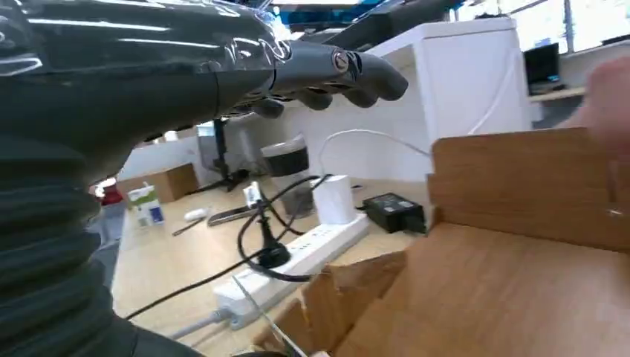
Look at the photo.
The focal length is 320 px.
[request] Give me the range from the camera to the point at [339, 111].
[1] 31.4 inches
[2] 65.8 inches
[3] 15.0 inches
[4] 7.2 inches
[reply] 1
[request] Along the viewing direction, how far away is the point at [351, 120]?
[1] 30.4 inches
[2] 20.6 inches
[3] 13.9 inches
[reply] 1
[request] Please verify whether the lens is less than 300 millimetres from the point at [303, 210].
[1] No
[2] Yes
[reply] 1
